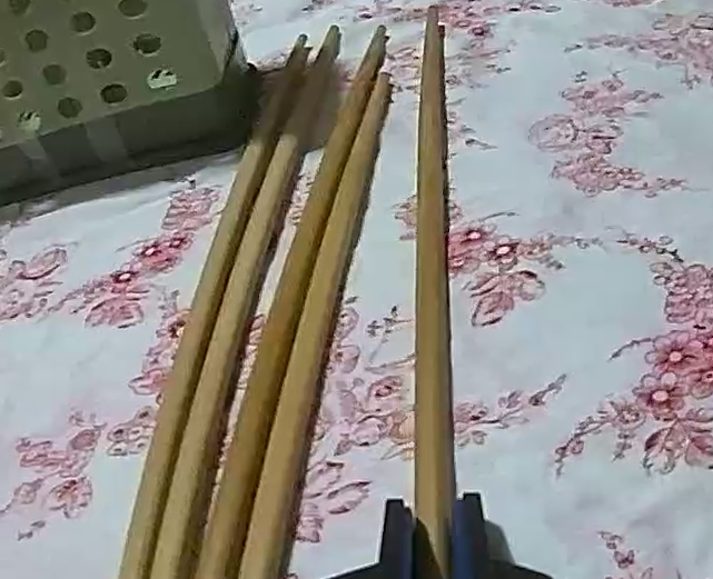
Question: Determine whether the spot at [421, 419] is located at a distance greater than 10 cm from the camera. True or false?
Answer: True

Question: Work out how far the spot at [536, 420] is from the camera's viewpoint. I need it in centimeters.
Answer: Around 14.0 cm

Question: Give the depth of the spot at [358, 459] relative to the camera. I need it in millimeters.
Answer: Around 143 mm

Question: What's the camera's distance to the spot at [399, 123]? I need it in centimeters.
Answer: Around 22.5 cm

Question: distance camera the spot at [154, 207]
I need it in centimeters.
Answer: Around 22.1 cm

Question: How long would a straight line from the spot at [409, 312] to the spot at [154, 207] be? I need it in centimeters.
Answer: Around 10.2 cm

